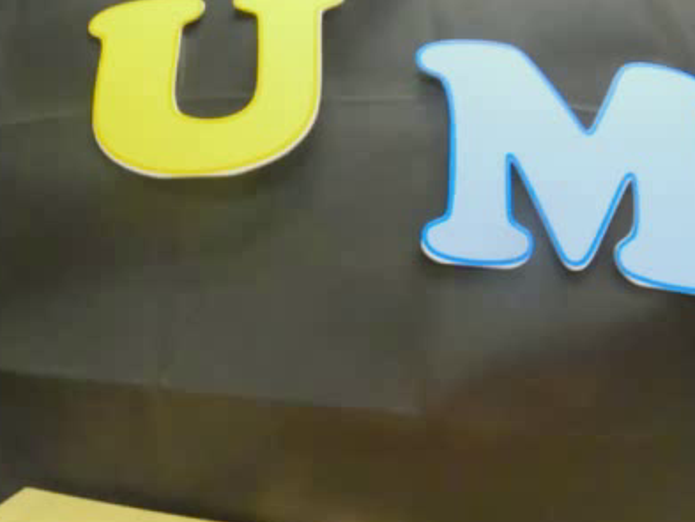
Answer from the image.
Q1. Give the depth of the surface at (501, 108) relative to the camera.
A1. 59.6 cm

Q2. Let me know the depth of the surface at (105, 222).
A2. 61.3 cm

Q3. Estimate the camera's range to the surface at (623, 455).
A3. 55.9 cm

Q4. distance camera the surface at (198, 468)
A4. 57.1 cm

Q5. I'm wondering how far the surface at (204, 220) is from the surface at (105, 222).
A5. 12.0 cm

